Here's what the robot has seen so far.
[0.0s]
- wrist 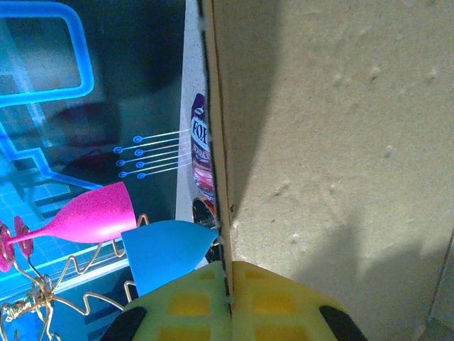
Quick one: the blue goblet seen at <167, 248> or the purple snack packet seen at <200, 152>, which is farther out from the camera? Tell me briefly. The purple snack packet is farther.
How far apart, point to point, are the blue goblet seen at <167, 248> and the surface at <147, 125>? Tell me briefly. About 285 millimetres.
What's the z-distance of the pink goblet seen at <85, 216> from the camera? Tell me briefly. 384 millimetres.
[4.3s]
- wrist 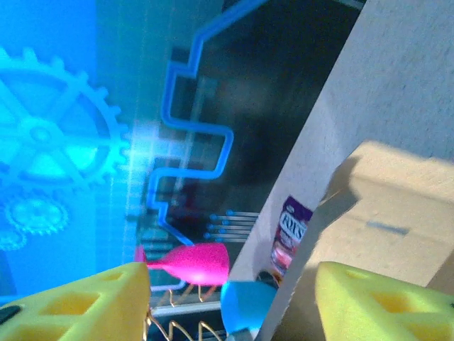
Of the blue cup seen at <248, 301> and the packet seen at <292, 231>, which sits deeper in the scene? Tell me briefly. The packet, I'd say.
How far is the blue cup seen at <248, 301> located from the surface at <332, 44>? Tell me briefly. It's about 459 millimetres.
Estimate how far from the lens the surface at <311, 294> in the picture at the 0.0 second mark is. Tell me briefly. It's about 68 millimetres away.
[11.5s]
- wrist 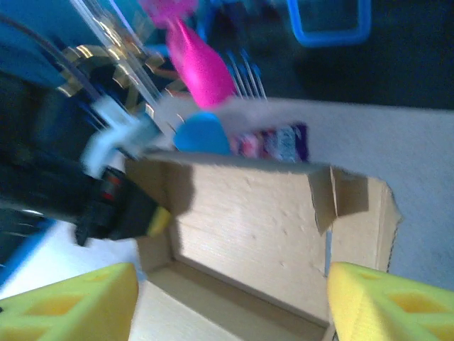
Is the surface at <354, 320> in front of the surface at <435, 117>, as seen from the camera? yes
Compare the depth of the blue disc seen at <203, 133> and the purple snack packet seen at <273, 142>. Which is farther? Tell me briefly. My answer is the purple snack packet.
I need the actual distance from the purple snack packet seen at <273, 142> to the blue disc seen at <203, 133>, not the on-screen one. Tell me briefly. Looks like 166 millimetres.
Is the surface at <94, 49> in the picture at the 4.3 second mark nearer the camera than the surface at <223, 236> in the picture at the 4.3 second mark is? yes
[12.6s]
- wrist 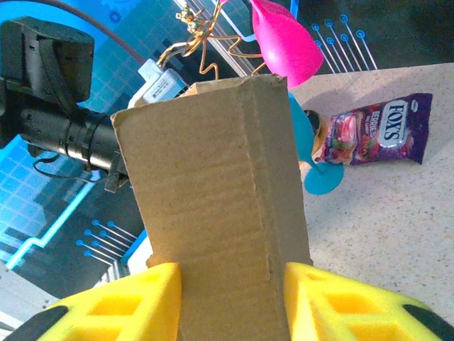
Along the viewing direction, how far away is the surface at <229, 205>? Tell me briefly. Estimated at 90 millimetres.
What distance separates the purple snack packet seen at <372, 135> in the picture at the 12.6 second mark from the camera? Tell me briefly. About 427 millimetres from the camera.
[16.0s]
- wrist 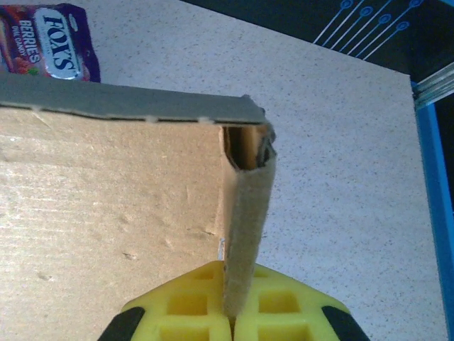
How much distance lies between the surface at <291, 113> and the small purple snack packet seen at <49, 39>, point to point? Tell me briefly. It's about 334 millimetres.
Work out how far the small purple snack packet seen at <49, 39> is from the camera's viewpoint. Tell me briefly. The camera is 317 millimetres from the small purple snack packet seen at <49, 39>.
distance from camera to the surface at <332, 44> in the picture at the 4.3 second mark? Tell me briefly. Looks like 484 millimetres.
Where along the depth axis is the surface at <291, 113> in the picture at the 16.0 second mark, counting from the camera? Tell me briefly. 438 millimetres, roughly.
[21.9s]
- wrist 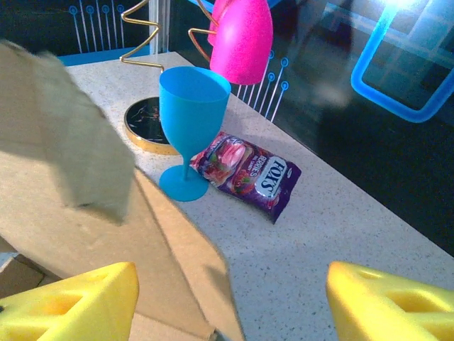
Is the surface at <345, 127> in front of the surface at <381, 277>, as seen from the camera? no
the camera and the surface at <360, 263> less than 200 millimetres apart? no
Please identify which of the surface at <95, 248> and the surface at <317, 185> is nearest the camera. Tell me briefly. The surface at <95, 248>, it seems.
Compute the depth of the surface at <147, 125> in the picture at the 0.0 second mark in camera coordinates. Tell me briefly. Around 525 millimetres.
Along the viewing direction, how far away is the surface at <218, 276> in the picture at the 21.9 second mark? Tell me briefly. I'd estimate 107 millimetres.
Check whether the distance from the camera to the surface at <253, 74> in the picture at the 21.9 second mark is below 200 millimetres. no
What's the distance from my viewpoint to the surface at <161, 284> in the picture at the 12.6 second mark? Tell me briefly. It's 74 millimetres away.
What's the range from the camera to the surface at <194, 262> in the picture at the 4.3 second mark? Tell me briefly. Somewhere near 539 millimetres.
